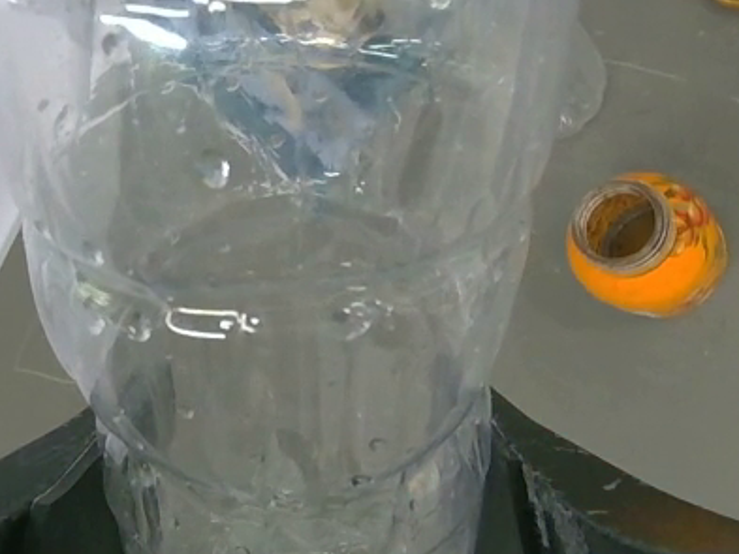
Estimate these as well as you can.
<question>How much further away from here is the spot at pixel (726, 151) than the spot at pixel (241, 427) (centimetres)? Reply in plain English.</question>
<answer>The depth of the spot at pixel (726, 151) minus the depth of the spot at pixel (241, 427) comes out to 31 cm.</answer>
<question>Estimate how far the spot at pixel (726, 151) lies from the spot at pixel (689, 267) in the physical scene. Use centimetres. Reply in plain English.</question>
<answer>The spot at pixel (689, 267) and the spot at pixel (726, 151) sit about 11 cm from each other.</answer>
<question>Which has the larger distance to the camera, the spot at pixel (239, 517) or the spot at pixel (685, 2)? Reply in plain English.</question>
<answer>From the camera's viewpoint, the farther of the spot at pixel (239, 517) and the spot at pixel (685, 2) is the spot at pixel (685, 2).</answer>
<question>Is the spot at pixel (689, 267) nearer the camera than the spot at pixel (429, 513), or is it the reverse? Reply in plain English.</question>
<answer>Weighing the spot at pixel (689, 267) against the spot at pixel (429, 513) for camera distance, the nearer is the spot at pixel (429, 513).</answer>
<question>I want to know how far the spot at pixel (730, 138) is from the camera. Use centimetres. Reply in plain English.</question>
<answer>From where the picture was taken, the spot at pixel (730, 138) is about 40 cm away.</answer>
<question>what is distance between the spot at pixel (239, 517) and the spot at pixel (685, 2)
Use centimetres. Reply in plain English.</question>
<answer>The real-world distance between the spot at pixel (239, 517) and the spot at pixel (685, 2) is approximately 41 cm.</answer>
<question>What is the true 3D distance from the spot at pixel (241, 427) to the spot at pixel (429, 513) (centimetres)? Reply in plain English.</question>
<answer>From the spot at pixel (241, 427) to the spot at pixel (429, 513) it is 3 cm.</answer>
